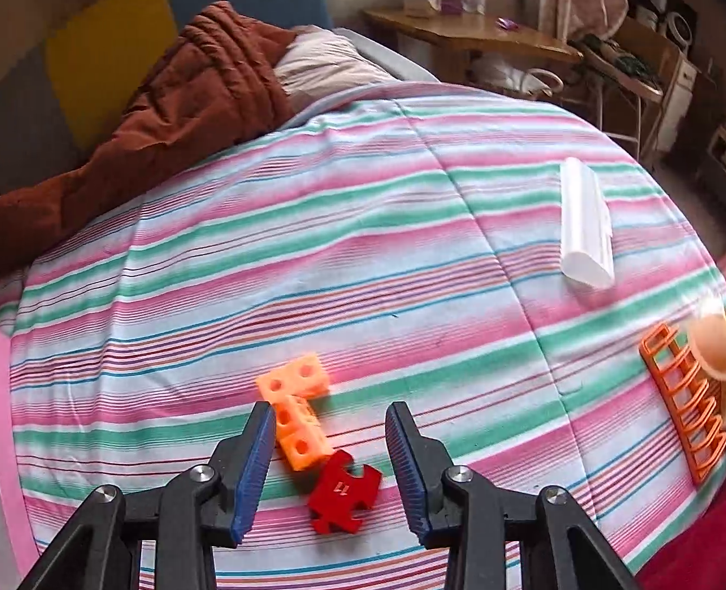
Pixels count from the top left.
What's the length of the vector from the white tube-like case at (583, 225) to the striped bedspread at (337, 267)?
8.4 inches
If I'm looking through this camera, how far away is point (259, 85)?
14.2 inches
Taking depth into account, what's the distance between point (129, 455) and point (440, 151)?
15.6 inches
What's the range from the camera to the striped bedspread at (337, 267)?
9.9 inches
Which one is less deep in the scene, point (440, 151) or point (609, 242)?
point (609, 242)
